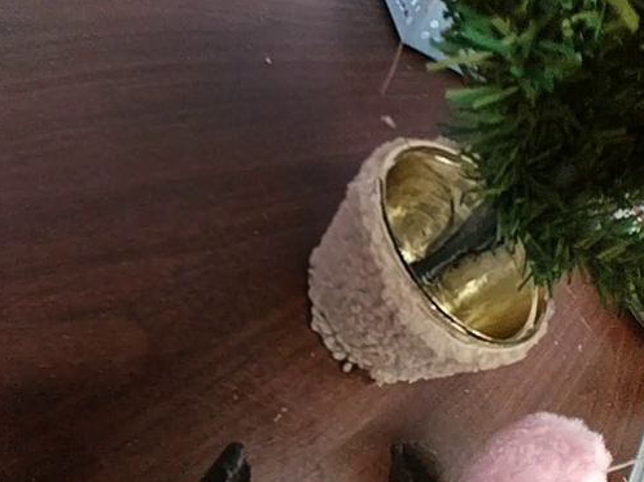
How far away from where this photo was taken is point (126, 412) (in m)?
0.14

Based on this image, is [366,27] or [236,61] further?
[366,27]

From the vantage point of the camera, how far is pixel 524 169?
0.372 ft

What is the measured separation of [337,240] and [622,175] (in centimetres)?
10.7

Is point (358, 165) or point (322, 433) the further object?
point (358, 165)

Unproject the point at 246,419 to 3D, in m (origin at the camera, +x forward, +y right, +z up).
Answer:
(0.158, -0.029, -0.069)

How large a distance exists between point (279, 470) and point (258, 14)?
307mm

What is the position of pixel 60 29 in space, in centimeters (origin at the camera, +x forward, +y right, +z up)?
(20.5, -15.4, 12.5)

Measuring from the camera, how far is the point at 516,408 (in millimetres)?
231

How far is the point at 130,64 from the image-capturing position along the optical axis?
0.22 m

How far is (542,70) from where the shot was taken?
0.08m

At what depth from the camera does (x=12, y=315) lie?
0.430 feet

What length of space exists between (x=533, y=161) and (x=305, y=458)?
13.7 cm

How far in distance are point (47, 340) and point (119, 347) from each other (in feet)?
0.09

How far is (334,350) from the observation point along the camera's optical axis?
0.621ft

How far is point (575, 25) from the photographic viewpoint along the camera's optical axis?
71 millimetres

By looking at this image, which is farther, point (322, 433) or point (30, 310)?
point (322, 433)
